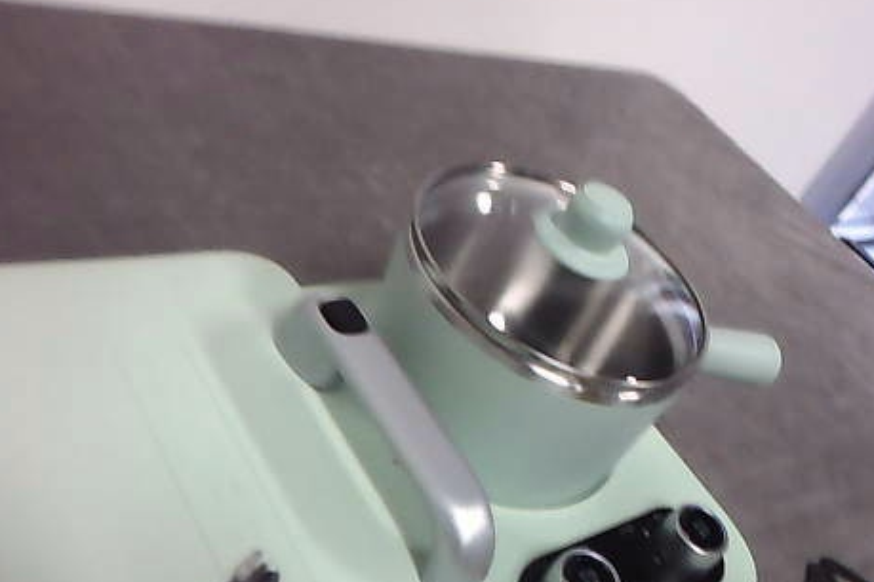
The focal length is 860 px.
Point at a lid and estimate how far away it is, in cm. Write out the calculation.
Location: (536, 263)
Endpoints: (432, 179), (690, 372)
Span in the image = sqrt((690 - 432)**2 + (372 - 179)**2) = 322 px
Real span ~ 15.5 cm
Depth = focal length * real span / span in the image = 860 * 15.5 / 322 = 41.4 cm
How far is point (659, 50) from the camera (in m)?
1.115
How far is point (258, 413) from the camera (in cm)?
34.4
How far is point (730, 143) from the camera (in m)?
1.077
